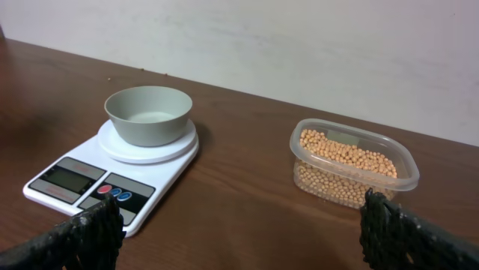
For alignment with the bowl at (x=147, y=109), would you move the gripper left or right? Easy: left.
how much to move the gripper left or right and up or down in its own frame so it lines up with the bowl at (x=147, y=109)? You'd move 148 mm left and 56 mm down.
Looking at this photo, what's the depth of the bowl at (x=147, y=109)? About 392 mm from the camera.
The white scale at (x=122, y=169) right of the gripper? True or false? False
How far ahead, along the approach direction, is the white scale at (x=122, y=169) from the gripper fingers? 191 mm ahead.
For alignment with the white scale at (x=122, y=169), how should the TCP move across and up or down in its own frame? You'd move 149 mm left and 99 mm down.
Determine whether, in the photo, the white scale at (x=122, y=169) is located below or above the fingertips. In the photo, the white scale at (x=122, y=169) is above the fingertips.
